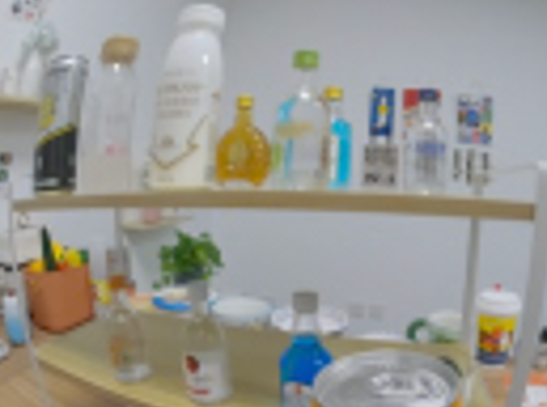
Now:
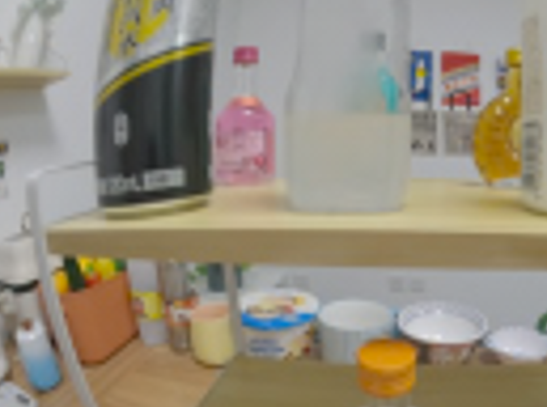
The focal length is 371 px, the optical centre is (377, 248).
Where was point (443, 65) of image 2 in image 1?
[404, 102]
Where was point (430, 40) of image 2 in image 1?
[393, 77]
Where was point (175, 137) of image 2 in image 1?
[54, 166]
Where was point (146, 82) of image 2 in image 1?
[46, 144]
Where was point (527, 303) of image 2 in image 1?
hidden
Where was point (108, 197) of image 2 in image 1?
[33, 189]
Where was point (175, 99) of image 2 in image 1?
[55, 151]
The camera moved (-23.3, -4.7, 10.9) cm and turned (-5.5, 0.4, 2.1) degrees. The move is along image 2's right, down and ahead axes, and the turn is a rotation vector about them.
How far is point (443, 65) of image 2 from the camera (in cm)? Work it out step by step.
Match in image 1: (404, 102)
Lens distortion: too large to triangulate
Estimated depth ≈ 173.7 cm
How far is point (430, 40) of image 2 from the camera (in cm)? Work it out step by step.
Match in image 1: (393, 77)
Lens distortion: too large to triangulate
Estimated depth ≈ 170.6 cm
